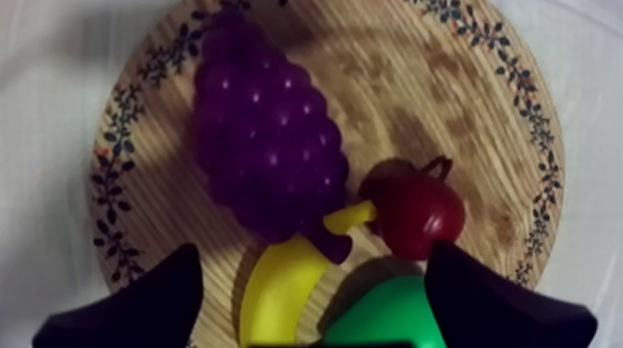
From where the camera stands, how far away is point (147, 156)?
0.20 m

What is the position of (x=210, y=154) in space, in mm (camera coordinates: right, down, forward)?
(-47, -9, 169)

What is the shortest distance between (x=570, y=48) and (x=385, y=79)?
0.562ft

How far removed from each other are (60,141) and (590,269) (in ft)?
1.48

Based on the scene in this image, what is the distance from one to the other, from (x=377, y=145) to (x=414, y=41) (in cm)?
6.9

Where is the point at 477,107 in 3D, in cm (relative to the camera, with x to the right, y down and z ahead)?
(11.0, -4.4, 22.7)

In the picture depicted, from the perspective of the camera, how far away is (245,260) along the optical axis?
0.22 meters

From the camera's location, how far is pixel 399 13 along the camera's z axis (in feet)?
0.67

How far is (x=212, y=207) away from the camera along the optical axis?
0.700ft

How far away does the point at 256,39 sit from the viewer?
0.560ft

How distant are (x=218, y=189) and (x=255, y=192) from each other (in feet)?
0.06

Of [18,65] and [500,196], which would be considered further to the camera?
[500,196]

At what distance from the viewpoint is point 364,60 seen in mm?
213

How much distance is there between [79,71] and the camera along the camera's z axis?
0.19 meters

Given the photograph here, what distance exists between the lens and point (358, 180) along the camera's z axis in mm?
226

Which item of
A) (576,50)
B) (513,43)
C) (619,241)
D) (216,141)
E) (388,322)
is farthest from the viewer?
(619,241)

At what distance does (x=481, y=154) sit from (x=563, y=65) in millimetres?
111

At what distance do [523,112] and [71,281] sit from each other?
33.1 cm

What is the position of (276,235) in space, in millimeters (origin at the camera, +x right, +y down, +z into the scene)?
(-17, 29, 175)

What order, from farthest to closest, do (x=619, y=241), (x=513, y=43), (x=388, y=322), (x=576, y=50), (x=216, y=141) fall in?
(x=619, y=241) → (x=576, y=50) → (x=513, y=43) → (x=388, y=322) → (x=216, y=141)

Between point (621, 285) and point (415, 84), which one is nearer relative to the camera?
point (415, 84)

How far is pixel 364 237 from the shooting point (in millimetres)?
233

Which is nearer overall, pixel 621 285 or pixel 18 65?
pixel 18 65
